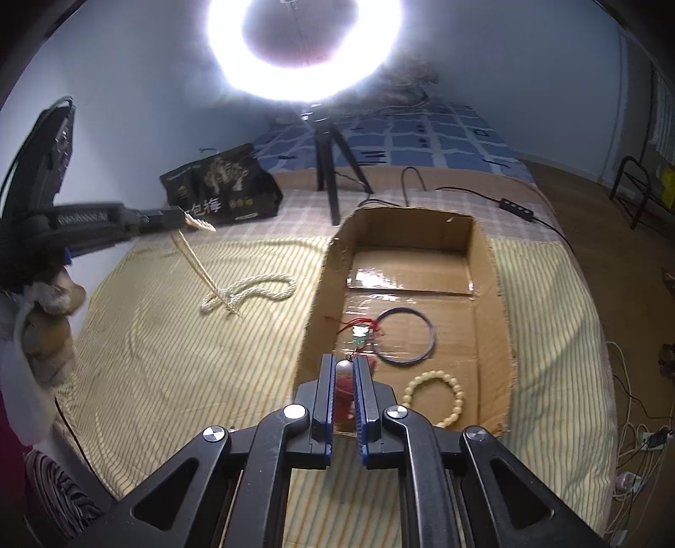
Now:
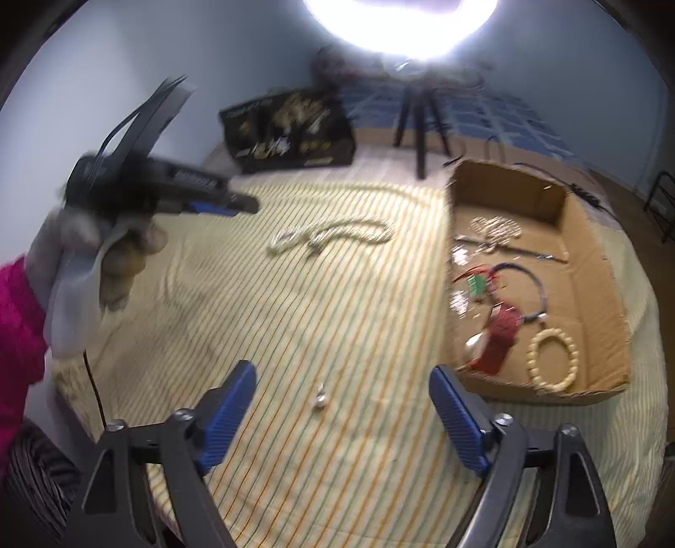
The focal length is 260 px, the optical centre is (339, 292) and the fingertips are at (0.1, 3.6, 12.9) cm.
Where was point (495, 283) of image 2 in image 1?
[375, 332]
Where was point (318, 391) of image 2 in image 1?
[230, 426]
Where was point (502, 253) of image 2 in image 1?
[397, 296]
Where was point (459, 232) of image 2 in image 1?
[354, 280]
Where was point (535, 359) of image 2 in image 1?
[410, 402]
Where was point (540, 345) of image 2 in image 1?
[416, 388]
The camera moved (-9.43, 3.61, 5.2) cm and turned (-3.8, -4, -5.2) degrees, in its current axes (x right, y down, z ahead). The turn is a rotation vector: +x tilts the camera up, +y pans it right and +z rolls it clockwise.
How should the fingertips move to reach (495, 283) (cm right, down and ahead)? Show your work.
Match in image 1: (375, 332)
Lens distortion: too large to triangulate
Depth ≈ 22.3 cm
Right of the camera ≈ 15.3 cm
Down from the camera ≈ -0.9 cm
From the fingertips = (right, down, depth) - fingertips = (15.3, -0.9, 22.3) - (0.1, 3.6, 12.9) = (15.2, -4.5, 9.4) cm
Would closing now pinch that exact spot? no
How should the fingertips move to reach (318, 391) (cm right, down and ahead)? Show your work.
Match in image 1: (230, 426)
Lens distortion: too large to triangulate
Depth ≈ 20.1 cm
Right of the camera ≈ -1.8 cm
Down from the camera ≈ 8.1 cm
From the fingertips = (right, down, depth) - fingertips = (-1.8, 8.1, 20.1) - (0.1, 3.6, 12.9) = (-1.9, 4.5, 7.2) cm
Would closing now pinch that exact spot? no
